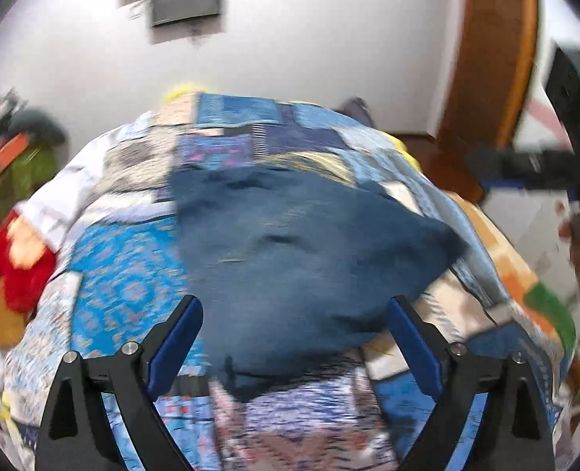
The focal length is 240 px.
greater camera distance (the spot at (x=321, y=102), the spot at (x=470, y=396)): spot at (x=321, y=102)
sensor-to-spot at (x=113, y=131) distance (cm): 56.7
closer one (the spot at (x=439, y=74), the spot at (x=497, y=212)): spot at (x=497, y=212)
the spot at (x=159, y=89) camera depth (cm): 106.8
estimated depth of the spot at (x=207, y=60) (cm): 106.3
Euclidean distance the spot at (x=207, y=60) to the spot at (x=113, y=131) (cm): 83.9
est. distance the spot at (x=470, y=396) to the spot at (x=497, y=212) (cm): 151.5
